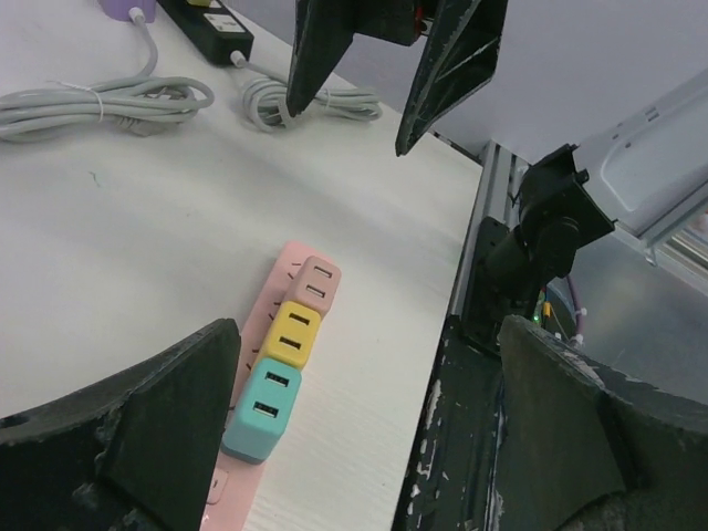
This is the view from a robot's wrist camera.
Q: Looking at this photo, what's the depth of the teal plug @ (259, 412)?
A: 238mm
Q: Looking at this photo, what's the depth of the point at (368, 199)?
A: 504mm
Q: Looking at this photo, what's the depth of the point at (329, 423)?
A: 329mm
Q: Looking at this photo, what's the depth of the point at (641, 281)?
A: 648mm
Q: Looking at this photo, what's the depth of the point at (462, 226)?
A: 548mm
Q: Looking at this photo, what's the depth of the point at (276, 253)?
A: 404mm
